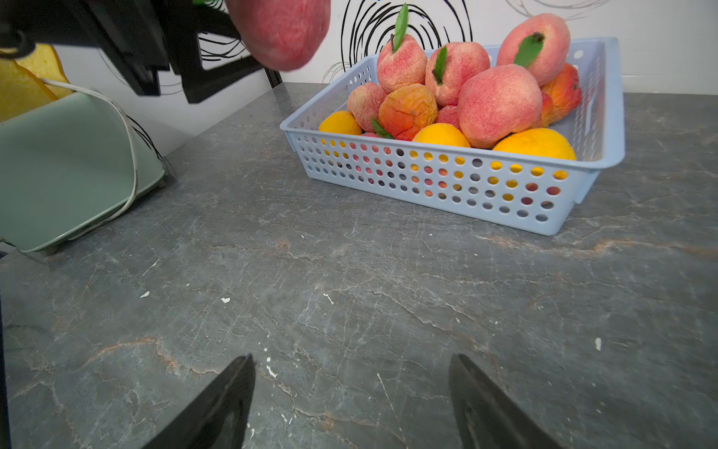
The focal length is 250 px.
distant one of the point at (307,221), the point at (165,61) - the point at (307,221)
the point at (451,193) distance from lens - 258 mm
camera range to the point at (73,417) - 222 mm
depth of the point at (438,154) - 235 mm
